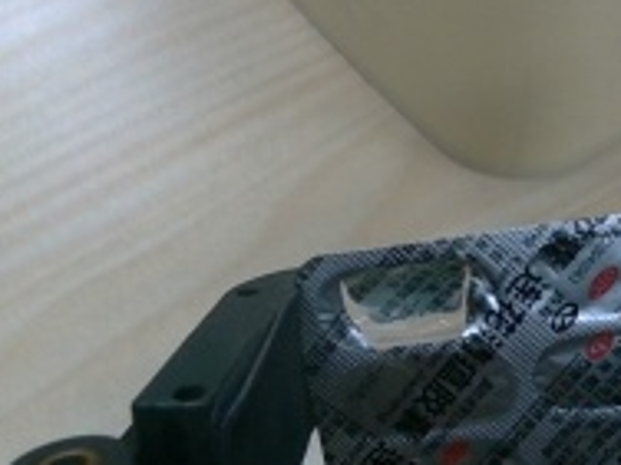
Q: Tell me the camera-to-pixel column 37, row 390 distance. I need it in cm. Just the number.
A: 16.1
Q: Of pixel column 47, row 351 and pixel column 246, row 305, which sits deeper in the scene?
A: pixel column 47, row 351
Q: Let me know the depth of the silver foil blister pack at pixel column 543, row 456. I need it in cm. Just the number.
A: 8.8
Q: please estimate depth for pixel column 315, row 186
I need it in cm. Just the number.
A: 18.1
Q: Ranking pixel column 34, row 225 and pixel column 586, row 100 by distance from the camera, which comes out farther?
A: pixel column 34, row 225
